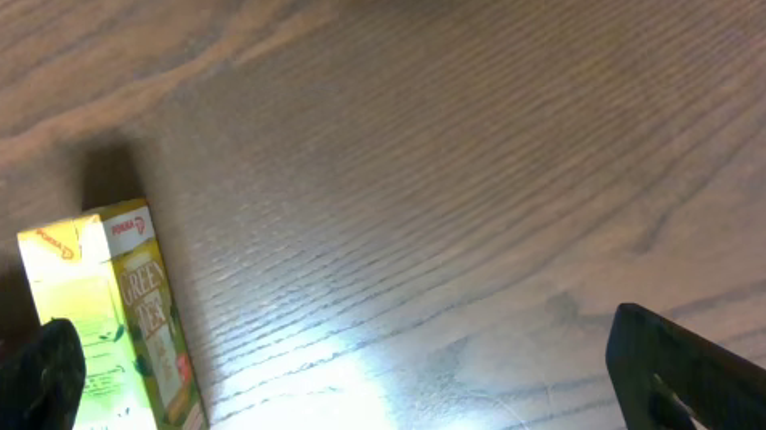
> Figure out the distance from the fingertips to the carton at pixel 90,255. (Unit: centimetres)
16.3
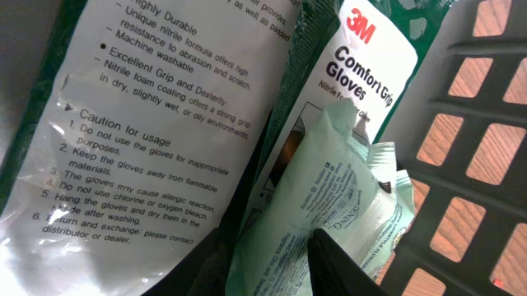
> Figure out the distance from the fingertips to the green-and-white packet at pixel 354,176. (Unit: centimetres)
4.0
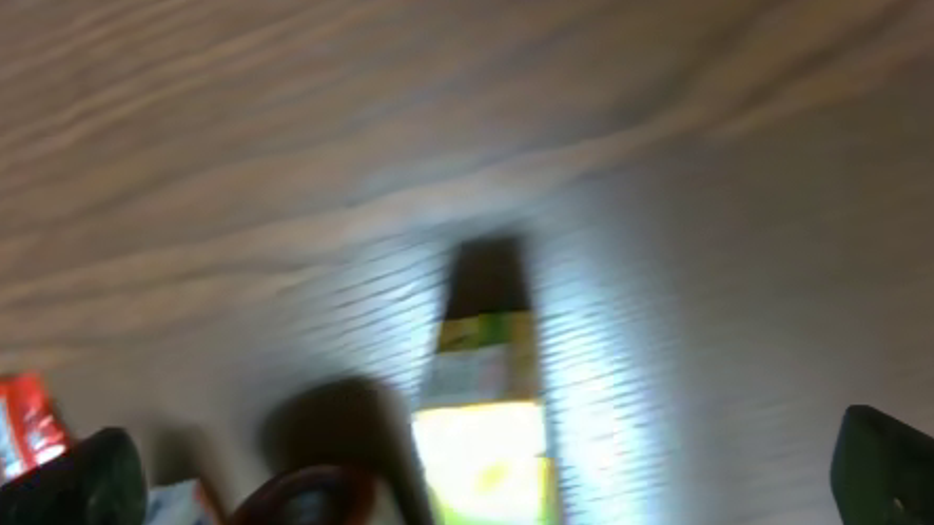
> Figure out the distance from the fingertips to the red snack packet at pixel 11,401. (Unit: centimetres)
27.7
